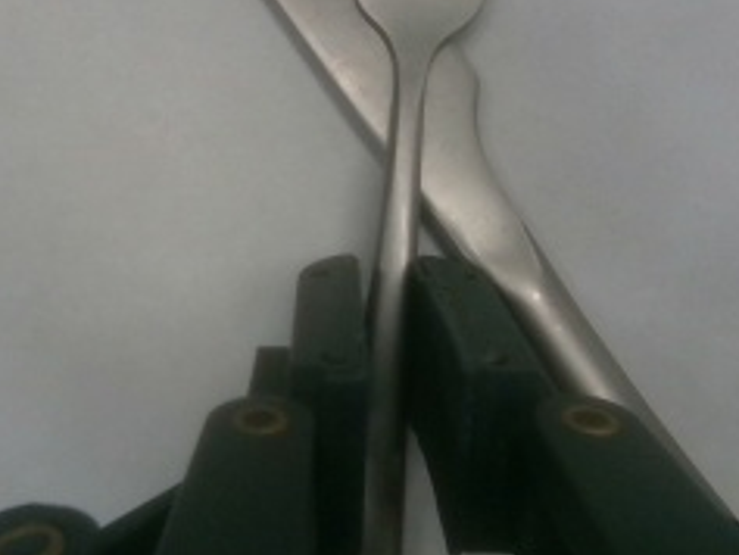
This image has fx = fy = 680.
Of point (537, 166) and point (472, 338), the one farther from the camera is point (537, 166).
Of the two, point (213, 366) and point (272, 413), the one nearest the camera is point (272, 413).
The fork at (397, 182) appears at a camera distance of 11 centimeters.
Checking point (35, 544) against point (347, 148), the one with less depth is point (35, 544).
By my estimate, point (647, 325) is 12 centimeters from the camera.
Straight-line distance, point (347, 148) to the fork at (397, 182): 1 centimeter.
